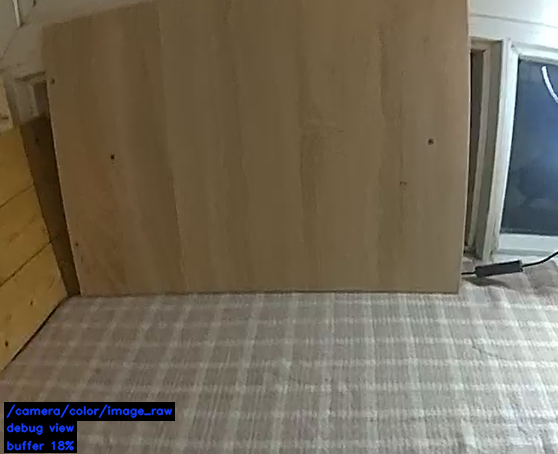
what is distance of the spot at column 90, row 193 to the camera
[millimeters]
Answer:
647
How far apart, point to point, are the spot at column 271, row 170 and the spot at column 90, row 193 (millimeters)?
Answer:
243
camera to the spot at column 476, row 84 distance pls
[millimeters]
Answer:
627
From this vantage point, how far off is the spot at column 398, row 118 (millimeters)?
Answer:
583
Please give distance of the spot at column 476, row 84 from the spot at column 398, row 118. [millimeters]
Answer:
145
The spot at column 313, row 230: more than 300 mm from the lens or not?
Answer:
Yes.
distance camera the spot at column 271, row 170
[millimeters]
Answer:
617
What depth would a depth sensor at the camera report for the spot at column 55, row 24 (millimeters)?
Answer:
587
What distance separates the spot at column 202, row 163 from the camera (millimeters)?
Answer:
622
